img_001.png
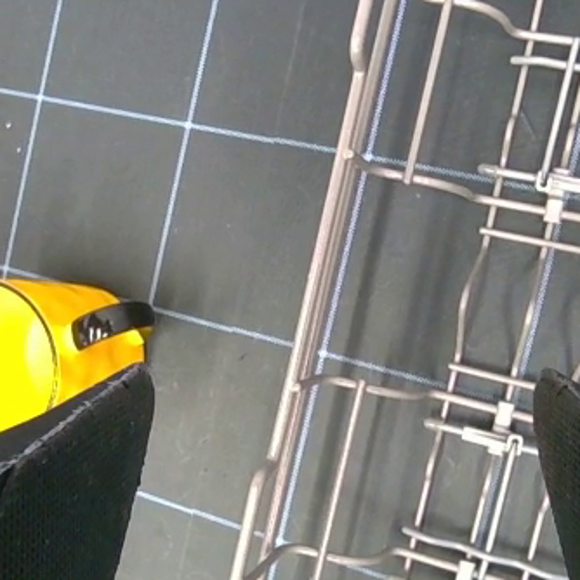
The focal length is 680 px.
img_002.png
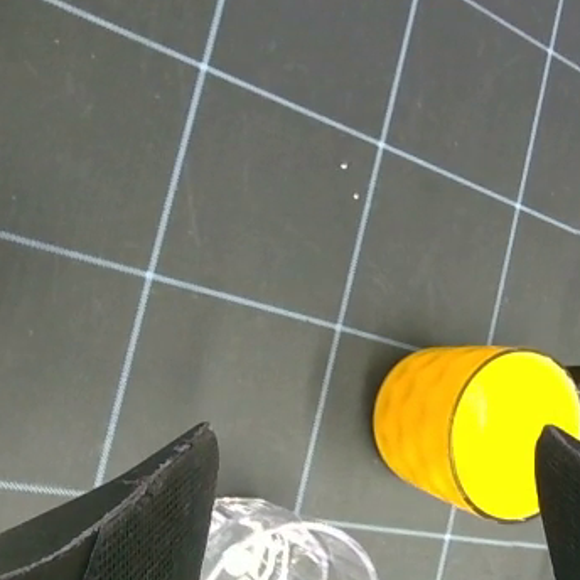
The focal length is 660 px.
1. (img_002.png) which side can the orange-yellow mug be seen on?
right
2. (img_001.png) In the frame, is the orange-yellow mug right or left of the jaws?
left
